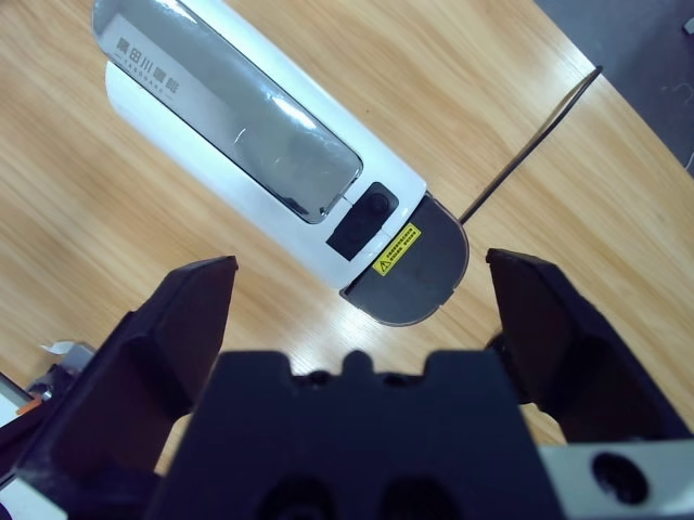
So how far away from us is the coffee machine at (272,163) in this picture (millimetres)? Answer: 184 mm
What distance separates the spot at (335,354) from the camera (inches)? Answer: 16.8 in
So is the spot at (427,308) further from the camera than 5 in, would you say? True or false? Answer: true
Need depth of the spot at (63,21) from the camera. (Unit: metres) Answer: 0.356 m
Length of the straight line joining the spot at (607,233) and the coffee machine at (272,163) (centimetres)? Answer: 46.5 cm
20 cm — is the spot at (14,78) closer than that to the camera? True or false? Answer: false
